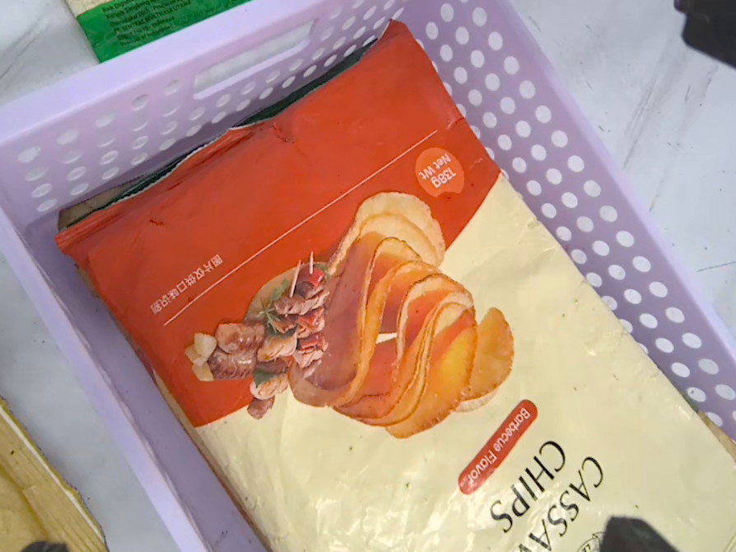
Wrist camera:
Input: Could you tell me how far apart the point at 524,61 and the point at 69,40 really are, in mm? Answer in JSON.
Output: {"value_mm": 228}
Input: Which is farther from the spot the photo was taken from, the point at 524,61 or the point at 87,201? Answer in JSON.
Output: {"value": "point at 524,61"}
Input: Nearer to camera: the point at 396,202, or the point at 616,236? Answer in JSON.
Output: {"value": "point at 396,202"}
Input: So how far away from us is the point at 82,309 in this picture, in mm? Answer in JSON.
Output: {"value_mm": 228}
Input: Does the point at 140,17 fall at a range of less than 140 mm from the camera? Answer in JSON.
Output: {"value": false}
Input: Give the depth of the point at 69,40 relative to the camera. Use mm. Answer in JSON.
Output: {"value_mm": 261}
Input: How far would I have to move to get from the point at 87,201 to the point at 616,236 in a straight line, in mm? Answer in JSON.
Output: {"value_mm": 255}
